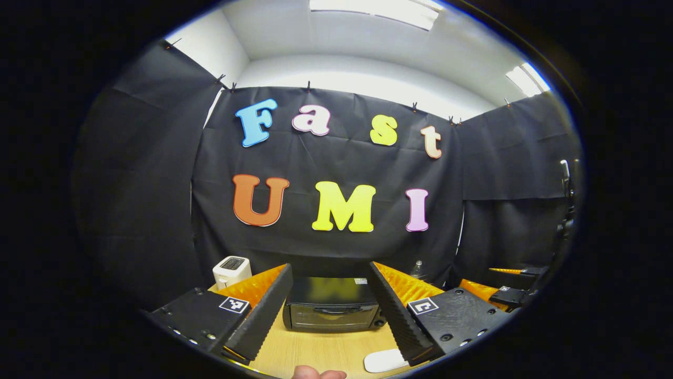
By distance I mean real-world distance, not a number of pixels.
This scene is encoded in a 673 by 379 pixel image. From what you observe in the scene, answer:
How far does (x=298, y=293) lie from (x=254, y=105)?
3.644 feet

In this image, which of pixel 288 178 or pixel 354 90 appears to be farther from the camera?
pixel 354 90

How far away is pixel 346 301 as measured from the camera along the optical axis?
1.293 feet

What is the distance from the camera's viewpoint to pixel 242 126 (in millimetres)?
799

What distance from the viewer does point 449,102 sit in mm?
1005

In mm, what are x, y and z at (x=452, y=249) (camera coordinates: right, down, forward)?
(803, 426, 896)

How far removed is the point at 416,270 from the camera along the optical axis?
0.648m

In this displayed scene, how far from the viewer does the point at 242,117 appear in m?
0.790

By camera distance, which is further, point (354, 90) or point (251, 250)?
point (354, 90)

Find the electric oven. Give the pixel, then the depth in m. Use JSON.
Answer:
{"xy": [332, 310], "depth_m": 0.346}

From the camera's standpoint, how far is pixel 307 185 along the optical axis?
853 millimetres

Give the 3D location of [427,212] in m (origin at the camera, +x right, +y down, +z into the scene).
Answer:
(0.540, 0.120, 0.889)

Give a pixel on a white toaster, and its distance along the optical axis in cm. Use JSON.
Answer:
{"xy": [231, 271], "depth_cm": 48.4}

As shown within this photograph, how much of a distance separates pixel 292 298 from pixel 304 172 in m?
0.667

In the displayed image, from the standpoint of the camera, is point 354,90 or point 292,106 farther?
point 354,90

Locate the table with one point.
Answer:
[315,349]

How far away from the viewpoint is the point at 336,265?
79.8 cm

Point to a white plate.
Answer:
(385,360)

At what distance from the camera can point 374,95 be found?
3.448 feet

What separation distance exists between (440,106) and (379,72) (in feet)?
2.100

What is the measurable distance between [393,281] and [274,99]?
1.149m
